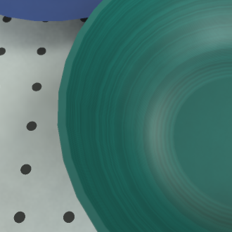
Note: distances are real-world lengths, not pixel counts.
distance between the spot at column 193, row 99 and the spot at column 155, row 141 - 1 inch.
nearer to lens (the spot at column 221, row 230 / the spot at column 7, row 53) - The spot at column 221, row 230.
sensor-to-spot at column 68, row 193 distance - 8 inches.
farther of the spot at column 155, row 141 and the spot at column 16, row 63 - The spot at column 16, row 63.
